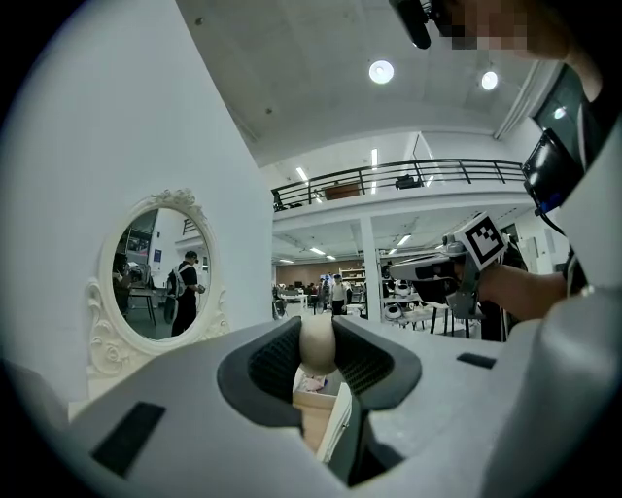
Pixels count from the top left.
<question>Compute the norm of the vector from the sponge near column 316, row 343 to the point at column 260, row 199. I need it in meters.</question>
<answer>1.28 meters.</answer>
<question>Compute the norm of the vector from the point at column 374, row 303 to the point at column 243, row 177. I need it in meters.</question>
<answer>2.77 meters.</answer>
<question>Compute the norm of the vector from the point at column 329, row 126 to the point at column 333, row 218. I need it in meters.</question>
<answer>2.77 meters.</answer>
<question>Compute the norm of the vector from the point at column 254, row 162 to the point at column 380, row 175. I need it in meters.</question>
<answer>3.51 meters.</answer>
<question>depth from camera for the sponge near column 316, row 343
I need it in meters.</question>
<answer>0.09 meters.</answer>
